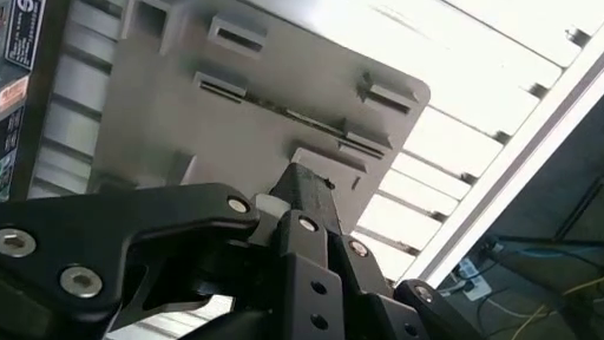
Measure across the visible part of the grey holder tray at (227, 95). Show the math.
True size ≈ 21.8 cm
Opposite edges: (111, 76), (404, 138)
Size in pixels = √((404 - 111)² + (138 - 76)²) = 299 px
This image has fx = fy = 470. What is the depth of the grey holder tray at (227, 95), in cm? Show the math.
Depth = focal length · true size / size in pixels = 470 · 21.8 / 299 = 34.3 cm
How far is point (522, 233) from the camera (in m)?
1.323
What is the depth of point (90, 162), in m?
0.377
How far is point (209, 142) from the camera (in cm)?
35.5
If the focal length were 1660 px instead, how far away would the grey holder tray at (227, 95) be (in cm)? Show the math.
Depth = focal length · true size / size in pixels = 1660 · 21.8 / 299 = 121.0 cm
